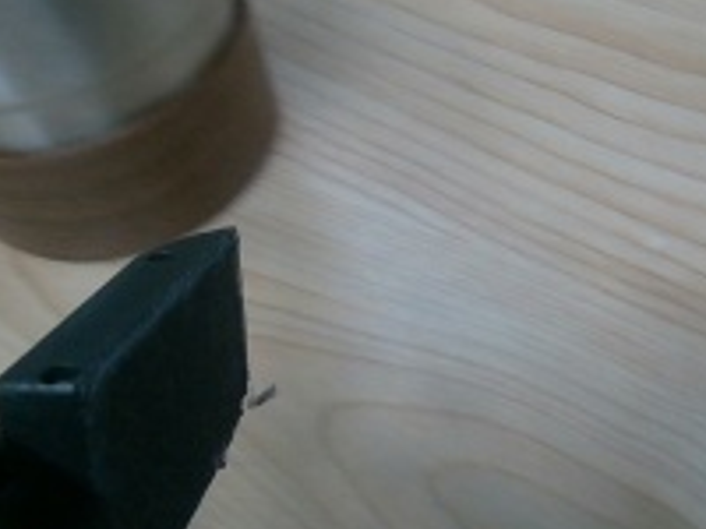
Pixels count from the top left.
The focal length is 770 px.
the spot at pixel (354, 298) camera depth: 5.8 inches
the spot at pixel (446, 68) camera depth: 7.1 inches
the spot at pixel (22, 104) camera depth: 4.9 inches
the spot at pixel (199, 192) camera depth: 6.1 inches
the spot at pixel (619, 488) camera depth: 4.8 inches
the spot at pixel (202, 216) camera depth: 6.3 inches
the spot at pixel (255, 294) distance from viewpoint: 5.9 inches
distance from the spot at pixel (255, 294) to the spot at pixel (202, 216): 0.8 inches
